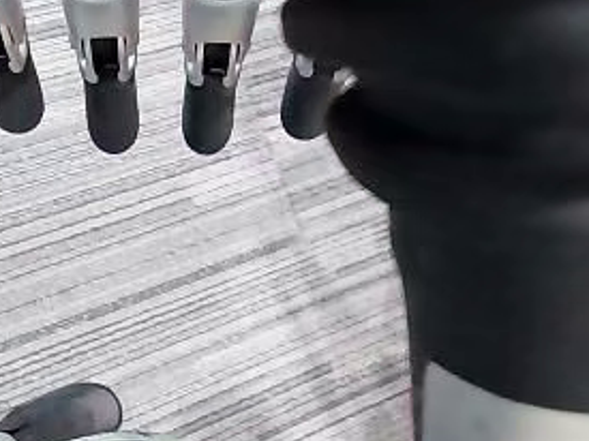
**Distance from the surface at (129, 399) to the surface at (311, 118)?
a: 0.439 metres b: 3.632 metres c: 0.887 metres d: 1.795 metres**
a: 0.439 metres

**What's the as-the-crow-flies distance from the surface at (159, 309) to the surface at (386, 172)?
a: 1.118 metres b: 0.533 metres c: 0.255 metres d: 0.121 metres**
b: 0.533 metres

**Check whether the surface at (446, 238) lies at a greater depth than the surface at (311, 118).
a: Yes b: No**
b: No

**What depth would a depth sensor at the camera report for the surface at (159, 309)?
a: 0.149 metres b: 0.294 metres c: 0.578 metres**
c: 0.578 metres

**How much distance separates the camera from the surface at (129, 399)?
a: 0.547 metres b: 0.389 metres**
a: 0.547 metres

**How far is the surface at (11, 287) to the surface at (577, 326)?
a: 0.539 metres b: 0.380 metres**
a: 0.539 metres

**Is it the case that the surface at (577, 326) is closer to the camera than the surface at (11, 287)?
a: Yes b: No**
a: Yes

